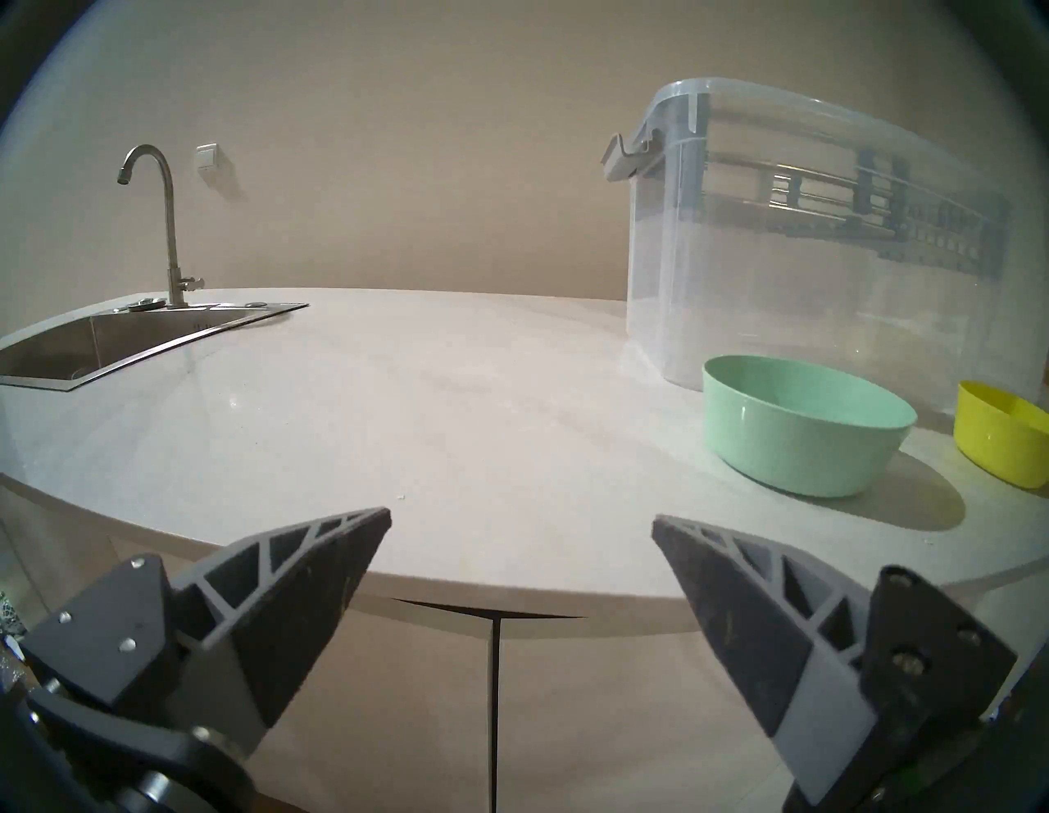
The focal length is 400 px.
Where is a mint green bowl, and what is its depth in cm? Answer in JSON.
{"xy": [803, 427], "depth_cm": 16.6}
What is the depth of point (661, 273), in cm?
34.0
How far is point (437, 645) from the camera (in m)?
0.134
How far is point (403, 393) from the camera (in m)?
0.298
